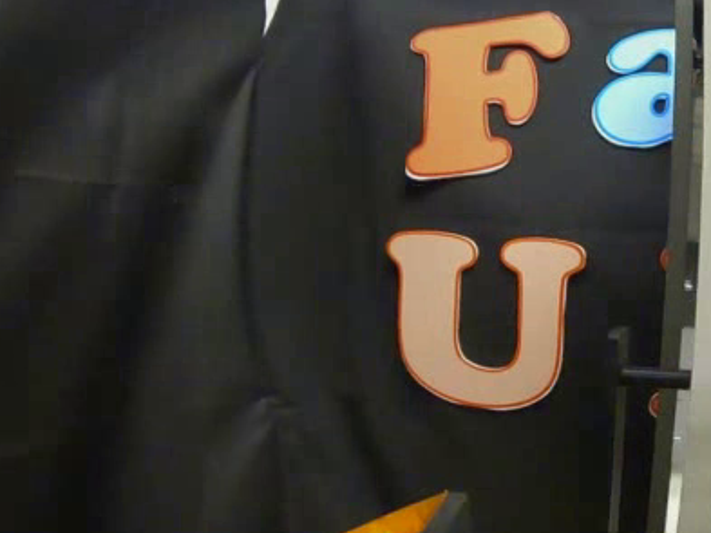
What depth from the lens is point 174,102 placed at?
0.900 metres

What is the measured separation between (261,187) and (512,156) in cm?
44.7

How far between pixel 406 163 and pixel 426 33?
267mm

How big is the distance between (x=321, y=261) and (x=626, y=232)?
512mm

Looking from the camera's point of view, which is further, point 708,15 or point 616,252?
point 616,252

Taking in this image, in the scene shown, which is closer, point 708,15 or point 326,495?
point 708,15

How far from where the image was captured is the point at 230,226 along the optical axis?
3.259 feet

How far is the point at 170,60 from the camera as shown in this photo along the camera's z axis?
2.919 ft

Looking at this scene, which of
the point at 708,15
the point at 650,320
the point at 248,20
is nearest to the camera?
the point at 708,15

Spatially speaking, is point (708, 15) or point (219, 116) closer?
point (708, 15)

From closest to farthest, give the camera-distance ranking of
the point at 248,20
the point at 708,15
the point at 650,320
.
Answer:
the point at 708,15, the point at 650,320, the point at 248,20

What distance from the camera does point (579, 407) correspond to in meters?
0.788

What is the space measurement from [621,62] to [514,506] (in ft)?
2.734

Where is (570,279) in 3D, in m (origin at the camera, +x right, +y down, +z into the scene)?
(0.311, 0.023, 0.798)

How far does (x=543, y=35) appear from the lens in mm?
842

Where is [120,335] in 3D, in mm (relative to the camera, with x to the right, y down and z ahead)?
(-380, 118, 851)

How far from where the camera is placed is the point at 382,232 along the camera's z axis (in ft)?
3.144

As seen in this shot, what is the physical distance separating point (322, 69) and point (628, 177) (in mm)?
589

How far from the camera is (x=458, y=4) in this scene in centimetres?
92.0

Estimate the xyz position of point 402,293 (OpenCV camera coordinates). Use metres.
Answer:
(0.075, 0.049, 0.928)

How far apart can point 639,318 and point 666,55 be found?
0.469 m

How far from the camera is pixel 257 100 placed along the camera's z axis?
1.043m

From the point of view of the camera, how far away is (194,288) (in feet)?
3.106
